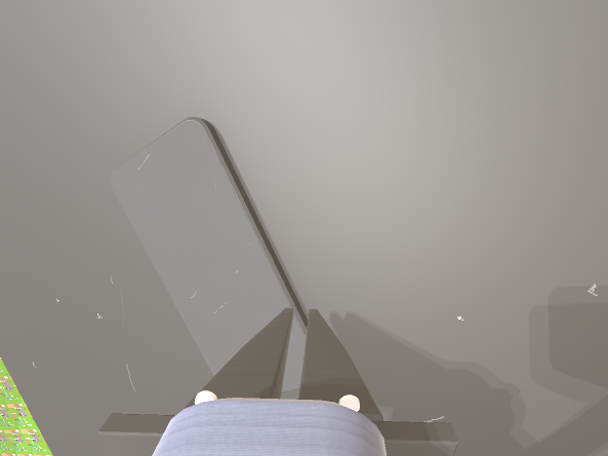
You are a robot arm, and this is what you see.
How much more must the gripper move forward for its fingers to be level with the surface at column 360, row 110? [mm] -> 31 mm
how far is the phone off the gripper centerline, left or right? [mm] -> Left by 53 mm
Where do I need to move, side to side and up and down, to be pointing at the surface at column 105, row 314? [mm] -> Left by 148 mm, then down by 47 mm
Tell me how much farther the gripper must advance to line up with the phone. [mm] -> 37 mm
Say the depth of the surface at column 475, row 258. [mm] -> 140 mm
